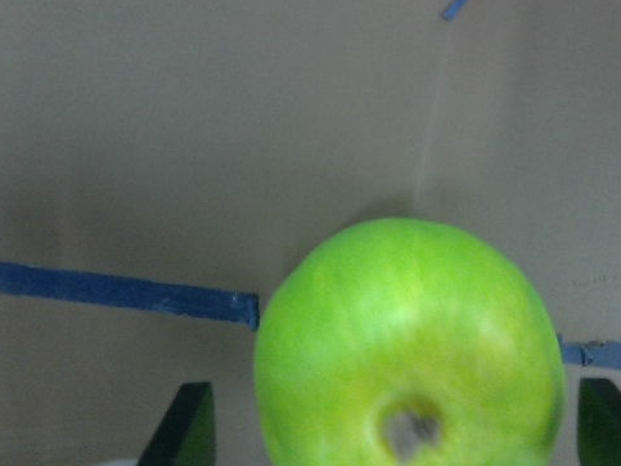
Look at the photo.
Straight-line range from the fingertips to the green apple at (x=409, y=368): 0.032 meters.
